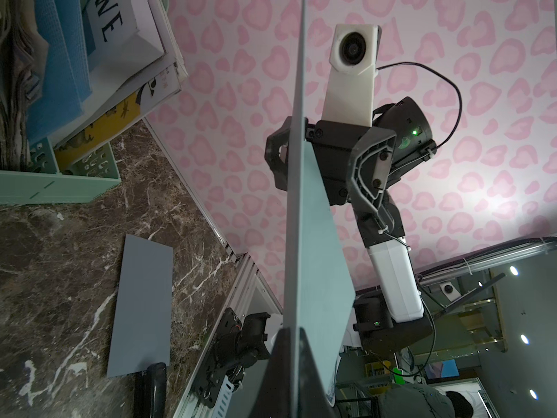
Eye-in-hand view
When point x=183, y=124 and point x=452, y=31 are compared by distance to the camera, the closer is point x=452, y=31.
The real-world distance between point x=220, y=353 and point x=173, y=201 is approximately 35.5 centimetres.
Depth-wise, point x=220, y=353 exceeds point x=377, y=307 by 9.0 centimetres.
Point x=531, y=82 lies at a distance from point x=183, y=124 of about 88.6 centimetres.
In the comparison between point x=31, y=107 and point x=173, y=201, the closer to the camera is point x=31, y=107.
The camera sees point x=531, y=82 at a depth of 51.1 centimetres.
